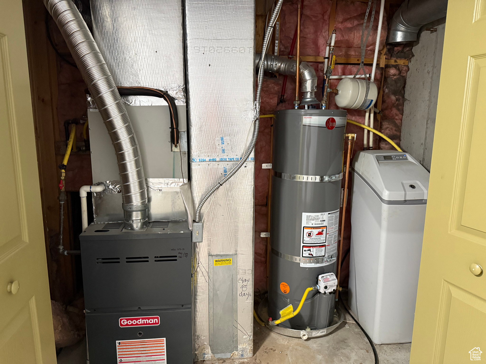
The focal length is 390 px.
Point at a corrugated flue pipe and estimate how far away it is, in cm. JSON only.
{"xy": [290, 71], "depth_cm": 249.2}
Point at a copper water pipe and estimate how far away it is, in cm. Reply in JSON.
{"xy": [344, 200], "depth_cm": 265.9}
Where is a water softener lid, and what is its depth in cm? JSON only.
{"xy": [391, 175], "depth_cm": 238.8}
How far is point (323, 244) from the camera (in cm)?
242.0
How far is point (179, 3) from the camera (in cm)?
203.2
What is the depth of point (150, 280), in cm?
201.5
